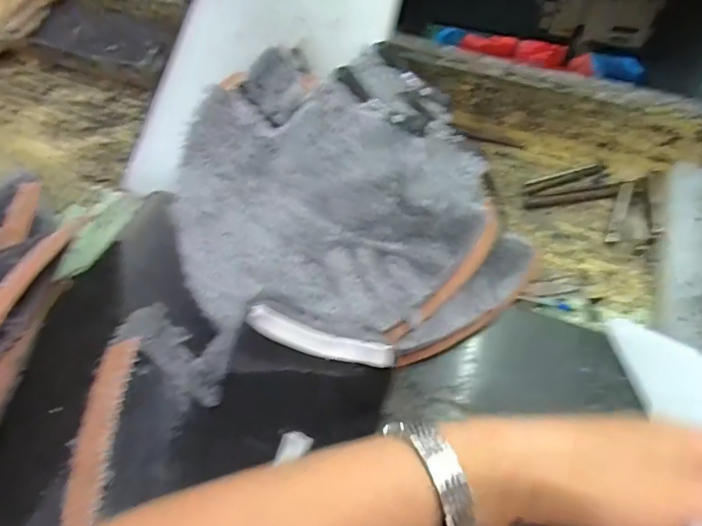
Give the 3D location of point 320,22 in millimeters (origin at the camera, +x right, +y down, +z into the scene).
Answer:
(-29, -225, 454)

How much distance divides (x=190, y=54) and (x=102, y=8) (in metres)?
0.181

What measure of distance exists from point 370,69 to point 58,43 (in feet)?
1.240

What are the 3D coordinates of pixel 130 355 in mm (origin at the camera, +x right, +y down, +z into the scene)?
(-136, 57, 292)

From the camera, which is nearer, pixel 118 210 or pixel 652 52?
pixel 118 210

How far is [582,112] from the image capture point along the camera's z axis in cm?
46.4

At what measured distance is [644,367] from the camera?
1.116 feet

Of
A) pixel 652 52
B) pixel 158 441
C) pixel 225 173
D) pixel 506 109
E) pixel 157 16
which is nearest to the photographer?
pixel 158 441

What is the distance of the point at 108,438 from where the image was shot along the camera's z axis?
0.271 metres

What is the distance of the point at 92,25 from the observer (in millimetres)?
536

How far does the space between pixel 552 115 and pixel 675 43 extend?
2.923 ft

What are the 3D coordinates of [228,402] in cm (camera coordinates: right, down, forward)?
(-7.2, 8.2, 28.1)

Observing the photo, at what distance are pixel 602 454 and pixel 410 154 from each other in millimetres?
240

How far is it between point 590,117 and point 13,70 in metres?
0.617

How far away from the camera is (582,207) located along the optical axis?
0.466 meters

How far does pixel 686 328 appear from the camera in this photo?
1.150 ft

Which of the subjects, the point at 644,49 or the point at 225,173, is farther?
the point at 644,49

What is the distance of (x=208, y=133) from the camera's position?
333 mm

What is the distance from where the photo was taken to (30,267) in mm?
284

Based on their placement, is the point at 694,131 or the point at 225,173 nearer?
the point at 225,173

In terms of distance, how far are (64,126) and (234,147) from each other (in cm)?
26.9

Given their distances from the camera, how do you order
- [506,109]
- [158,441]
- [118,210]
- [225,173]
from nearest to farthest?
[158,441], [225,173], [118,210], [506,109]

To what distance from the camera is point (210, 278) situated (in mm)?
311
